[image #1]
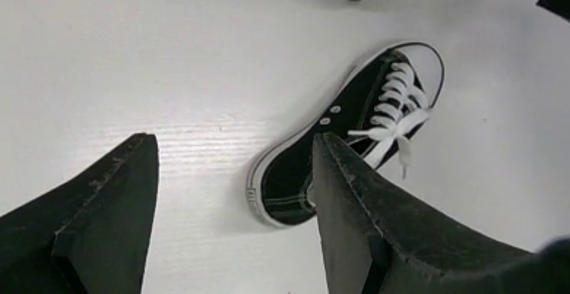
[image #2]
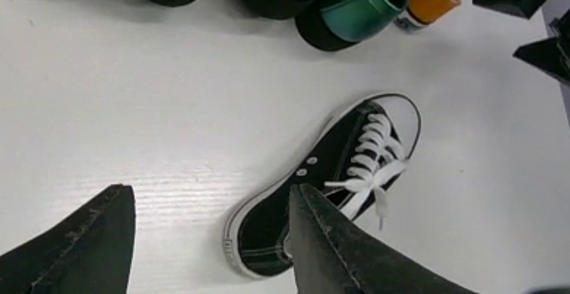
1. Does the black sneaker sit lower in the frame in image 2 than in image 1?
yes
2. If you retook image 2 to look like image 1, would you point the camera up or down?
down
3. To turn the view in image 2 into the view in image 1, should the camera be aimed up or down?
down
